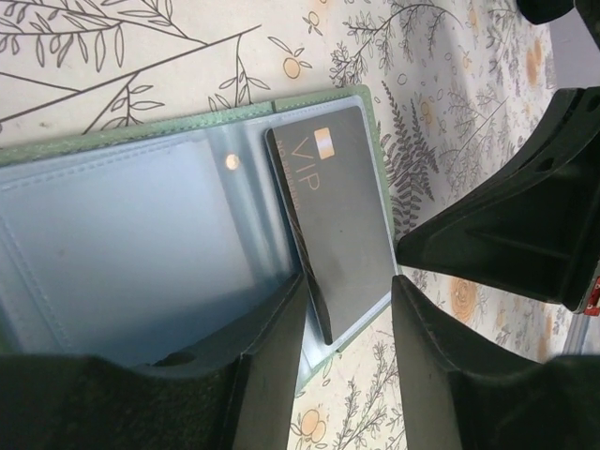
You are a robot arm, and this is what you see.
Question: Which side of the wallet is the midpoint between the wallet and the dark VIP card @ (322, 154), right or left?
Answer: right

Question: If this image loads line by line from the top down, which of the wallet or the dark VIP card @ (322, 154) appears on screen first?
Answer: the dark VIP card

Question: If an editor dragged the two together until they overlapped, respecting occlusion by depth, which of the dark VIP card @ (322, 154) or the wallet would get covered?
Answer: the dark VIP card

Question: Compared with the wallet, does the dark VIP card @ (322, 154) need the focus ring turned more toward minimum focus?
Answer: no

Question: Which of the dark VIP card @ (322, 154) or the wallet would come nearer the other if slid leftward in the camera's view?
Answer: the dark VIP card

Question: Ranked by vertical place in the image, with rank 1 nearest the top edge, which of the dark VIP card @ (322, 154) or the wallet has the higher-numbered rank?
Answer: the wallet

